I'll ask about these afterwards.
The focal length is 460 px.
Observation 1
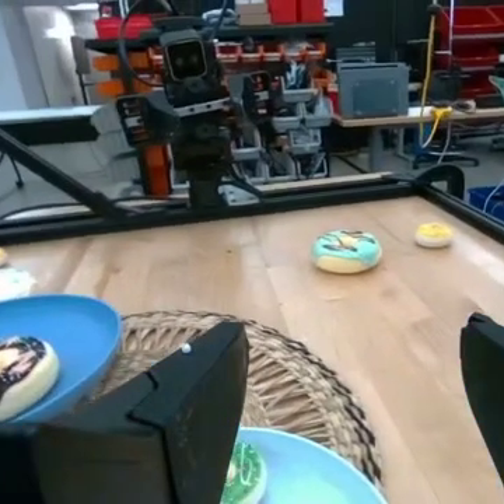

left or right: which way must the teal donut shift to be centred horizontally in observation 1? left
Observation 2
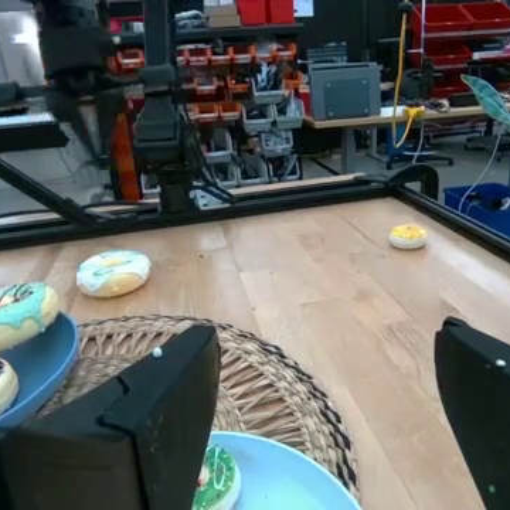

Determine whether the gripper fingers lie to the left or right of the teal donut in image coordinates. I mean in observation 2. right
